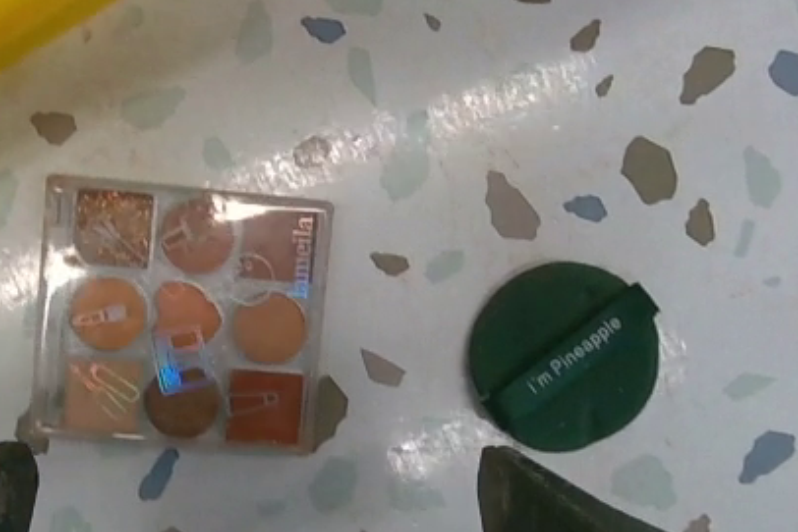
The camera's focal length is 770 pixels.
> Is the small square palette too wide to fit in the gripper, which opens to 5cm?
Yes
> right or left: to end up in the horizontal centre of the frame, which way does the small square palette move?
Right
